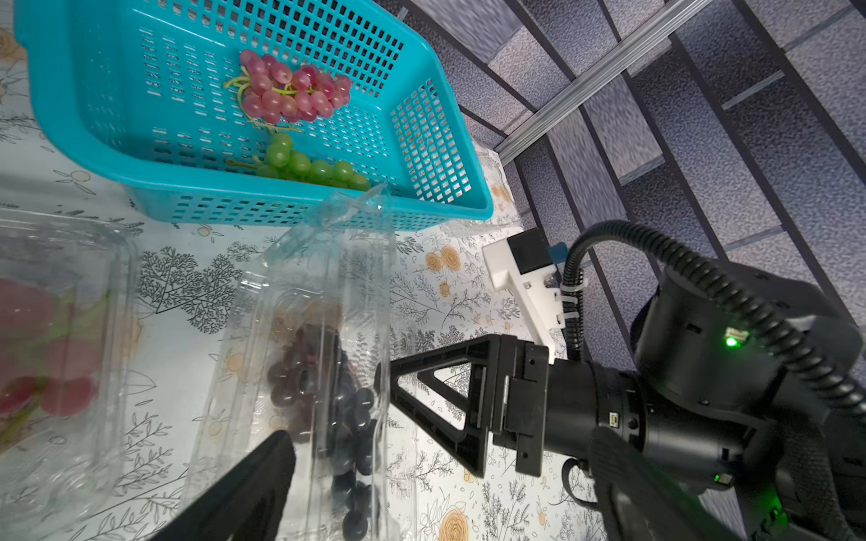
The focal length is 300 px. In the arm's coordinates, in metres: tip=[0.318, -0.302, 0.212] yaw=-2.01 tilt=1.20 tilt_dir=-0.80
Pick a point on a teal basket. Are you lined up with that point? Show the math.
Teal basket: pixel (133, 64)
Where the gripper would land if lowered straight down: (251, 467)
Error right in the image ≈ -0.176 m
Error up in the image ≈ 0.261 m
Image right, in the arm's axes = (cos(yaw), sin(yaw)) = (cos(-2.01), sin(-2.01)) = (-0.425, -0.905)
Image up, in the arm's axes = (-sin(yaw), cos(yaw)) = (0.905, -0.425)
Move = error right * image right + error up * image up = -0.176 * (-0.425, -0.905) + 0.261 * (0.905, -0.425) = (0.311, 0.048) m
Target = tip + move = (0.318, -0.302) + (0.311, 0.048) = (0.629, -0.254) m
Distance to move = sqrt(0.311^2 + 0.048^2) = 0.315 m
Lined up (within 0.02 m)? 0.315 >= 0.02, so no
